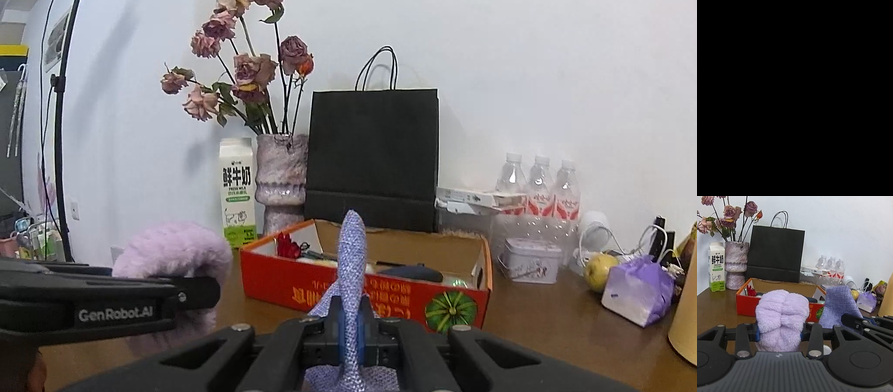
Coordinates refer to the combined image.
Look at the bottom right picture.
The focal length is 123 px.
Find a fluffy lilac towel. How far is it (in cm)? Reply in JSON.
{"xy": [782, 309], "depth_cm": 11.5}
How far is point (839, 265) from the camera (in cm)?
67.3
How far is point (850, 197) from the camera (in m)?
0.556
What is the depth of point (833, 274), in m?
0.662
